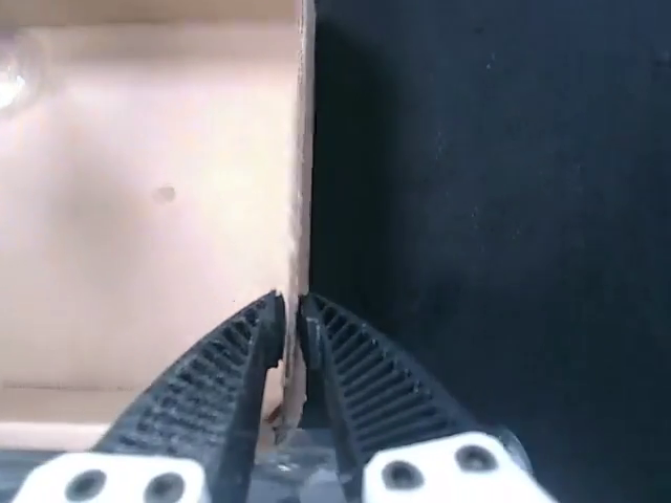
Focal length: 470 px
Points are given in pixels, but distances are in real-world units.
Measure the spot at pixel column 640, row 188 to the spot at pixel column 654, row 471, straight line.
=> Approx. 8.9 cm
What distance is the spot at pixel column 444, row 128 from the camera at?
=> Approx. 16.8 cm
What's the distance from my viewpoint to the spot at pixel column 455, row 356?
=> Approx. 15.6 cm
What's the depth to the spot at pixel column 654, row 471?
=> Approx. 14.6 cm
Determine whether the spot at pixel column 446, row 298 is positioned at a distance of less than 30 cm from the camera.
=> Yes
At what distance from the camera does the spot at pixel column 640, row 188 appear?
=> Approx. 15.7 cm
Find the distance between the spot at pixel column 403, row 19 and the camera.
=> Approx. 17.9 cm
